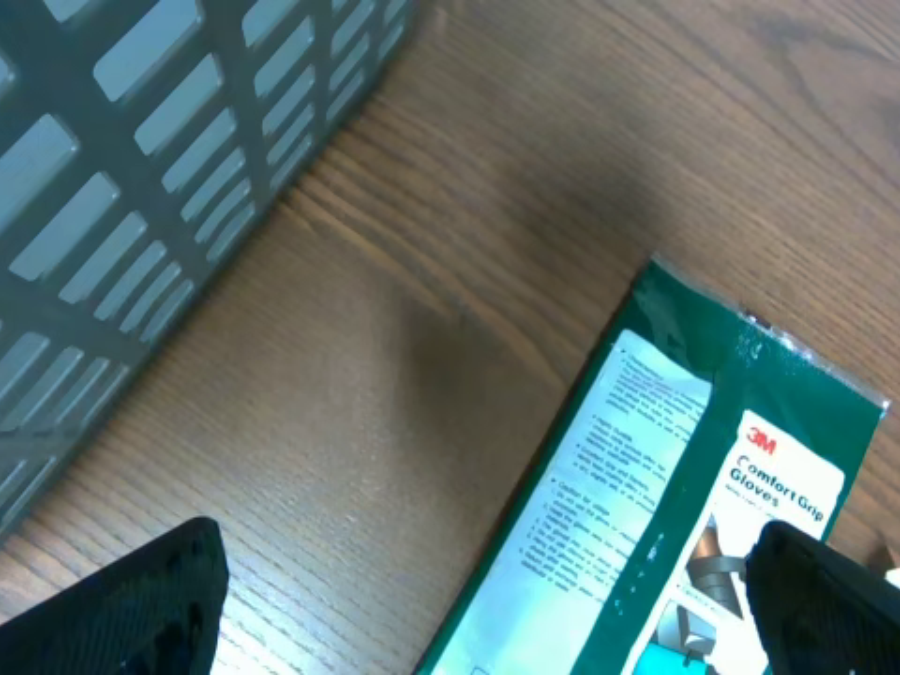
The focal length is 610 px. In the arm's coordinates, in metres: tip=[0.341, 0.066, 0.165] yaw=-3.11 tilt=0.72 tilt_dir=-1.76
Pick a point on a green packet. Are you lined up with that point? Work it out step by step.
Green packet: at (711, 432)
Spot straight below the gripper: (401, 514)
Offset right in the image ≈ 0.139 m
Offset up in the image ≈ 0.037 m
Image right, in the arm's axes = (cos(yaw), sin(yaw)) = (cos(-3.11), sin(-3.11)) = (-1.000, -0.032)
Image up, in the arm's axes = (-sin(yaw), cos(yaw)) = (0.032, -1.000)
Move = offset right × image right + offset up × image up = 0.139 × (-1.000, -0.032) + 0.037 × (0.032, -1.000) = (-0.138, -0.041) m
Goal = tip + move = (0.341, 0.066) + (-0.138, -0.041) = (0.203, 0.025) m
Distance to move = √((-0.138)² + (-0.041)²) = 0.144 m
Lined up (within 0.02 m)? 0.144 ≥ 0.02, so no
